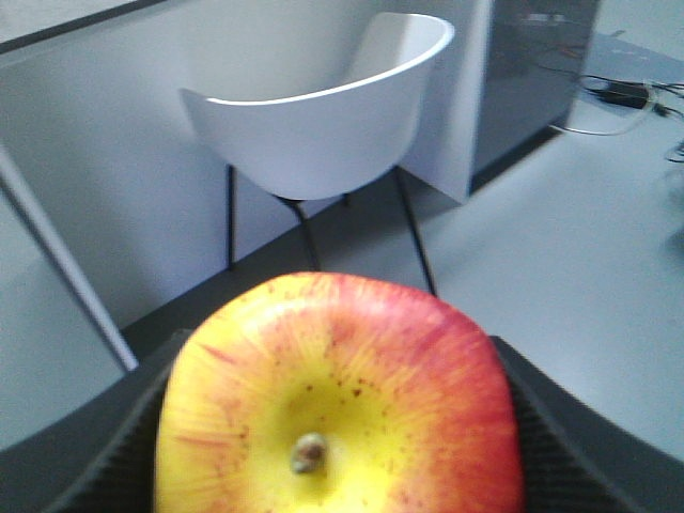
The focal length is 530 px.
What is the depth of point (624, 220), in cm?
171.1
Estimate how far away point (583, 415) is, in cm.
8.6
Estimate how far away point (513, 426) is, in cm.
8.9
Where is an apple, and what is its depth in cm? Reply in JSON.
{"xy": [342, 406], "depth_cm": 9.1}
